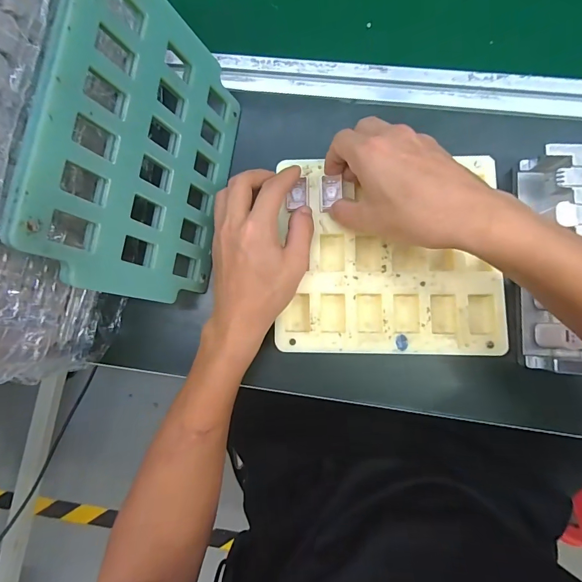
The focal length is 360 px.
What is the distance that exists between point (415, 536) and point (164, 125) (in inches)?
15.01

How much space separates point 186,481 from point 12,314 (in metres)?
0.175

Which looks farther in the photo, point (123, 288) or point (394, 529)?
point (394, 529)

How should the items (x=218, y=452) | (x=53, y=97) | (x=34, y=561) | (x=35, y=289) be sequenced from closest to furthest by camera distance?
(x=53, y=97) → (x=35, y=289) → (x=218, y=452) → (x=34, y=561)

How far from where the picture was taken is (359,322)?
13.26 inches

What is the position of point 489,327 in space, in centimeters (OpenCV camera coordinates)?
(17.2, 3.1, 33.1)

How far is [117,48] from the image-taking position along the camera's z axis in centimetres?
23.6

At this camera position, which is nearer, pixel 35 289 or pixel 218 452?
pixel 35 289

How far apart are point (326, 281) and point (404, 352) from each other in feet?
0.298

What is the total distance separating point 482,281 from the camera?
330mm

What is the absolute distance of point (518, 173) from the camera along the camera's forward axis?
1.160ft

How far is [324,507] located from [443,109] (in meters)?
0.411

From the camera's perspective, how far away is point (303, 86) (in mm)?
369

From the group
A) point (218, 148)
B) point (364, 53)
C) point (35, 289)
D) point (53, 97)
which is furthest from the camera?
point (364, 53)

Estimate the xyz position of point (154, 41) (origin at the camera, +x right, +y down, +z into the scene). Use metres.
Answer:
(-0.104, -0.190, 0.262)

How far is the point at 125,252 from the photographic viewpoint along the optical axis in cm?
26.1

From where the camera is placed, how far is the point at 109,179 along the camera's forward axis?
0.791 ft

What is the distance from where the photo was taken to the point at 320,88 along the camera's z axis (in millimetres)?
368

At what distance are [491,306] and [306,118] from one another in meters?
0.255

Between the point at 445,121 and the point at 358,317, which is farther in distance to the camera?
the point at 445,121

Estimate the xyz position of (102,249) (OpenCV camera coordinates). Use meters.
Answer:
(-0.132, -0.030, 0.245)

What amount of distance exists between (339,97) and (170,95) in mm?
175

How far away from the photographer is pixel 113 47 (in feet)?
0.764
